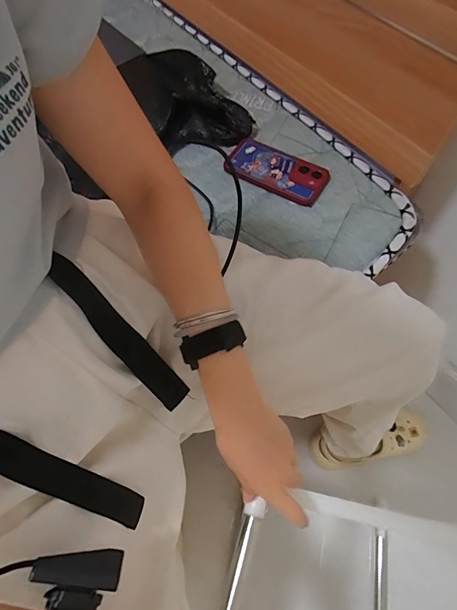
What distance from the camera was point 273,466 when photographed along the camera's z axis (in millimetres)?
331

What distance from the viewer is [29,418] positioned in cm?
31.8

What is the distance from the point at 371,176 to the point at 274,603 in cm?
79.9

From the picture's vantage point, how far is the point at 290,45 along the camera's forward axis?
1.994ft

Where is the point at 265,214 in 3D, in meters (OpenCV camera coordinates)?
(0.058, -0.142, 0.573)

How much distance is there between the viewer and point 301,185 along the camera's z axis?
581mm

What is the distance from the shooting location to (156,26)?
0.790m

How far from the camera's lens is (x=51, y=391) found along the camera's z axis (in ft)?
1.047

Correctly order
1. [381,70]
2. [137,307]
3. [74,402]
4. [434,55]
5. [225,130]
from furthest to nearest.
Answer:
[225,130] → [381,70] → [434,55] → [137,307] → [74,402]

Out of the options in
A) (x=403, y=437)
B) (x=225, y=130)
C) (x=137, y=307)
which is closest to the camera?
(x=137, y=307)

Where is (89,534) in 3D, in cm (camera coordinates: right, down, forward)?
(-13.5, 22.3, 35.4)

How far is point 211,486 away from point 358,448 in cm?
33.9

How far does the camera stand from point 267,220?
22.38 inches

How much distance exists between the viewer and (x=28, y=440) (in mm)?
322

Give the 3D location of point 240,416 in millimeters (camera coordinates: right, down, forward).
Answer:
(11, 98, 323)

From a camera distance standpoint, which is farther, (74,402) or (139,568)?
(139,568)

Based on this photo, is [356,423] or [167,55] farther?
[167,55]

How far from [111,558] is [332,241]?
47.3 centimetres

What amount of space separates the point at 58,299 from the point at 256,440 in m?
0.211

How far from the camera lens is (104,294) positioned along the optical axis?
1.151 feet

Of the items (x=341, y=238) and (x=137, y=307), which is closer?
(x=137, y=307)

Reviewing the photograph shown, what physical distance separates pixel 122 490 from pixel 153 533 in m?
0.073

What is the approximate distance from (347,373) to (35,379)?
1.048 feet
